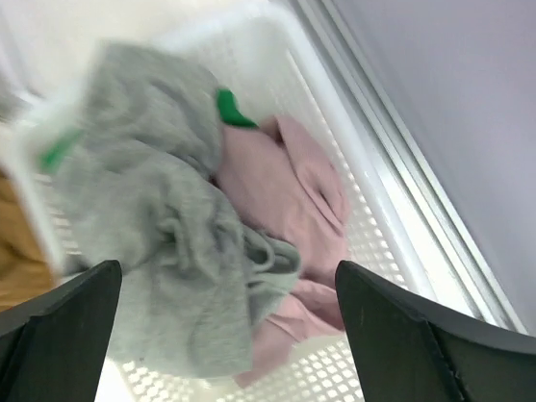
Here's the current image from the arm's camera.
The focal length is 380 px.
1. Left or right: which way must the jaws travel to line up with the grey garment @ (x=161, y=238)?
left
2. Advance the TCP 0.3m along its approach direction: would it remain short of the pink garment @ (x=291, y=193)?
no
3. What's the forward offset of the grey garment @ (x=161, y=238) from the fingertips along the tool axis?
8.5cm
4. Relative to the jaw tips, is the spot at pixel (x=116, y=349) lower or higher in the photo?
lower
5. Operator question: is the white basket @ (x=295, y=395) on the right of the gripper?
yes
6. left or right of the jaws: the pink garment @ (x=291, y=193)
right
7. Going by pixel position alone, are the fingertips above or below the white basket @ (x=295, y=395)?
above
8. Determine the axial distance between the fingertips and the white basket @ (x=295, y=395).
1.8cm
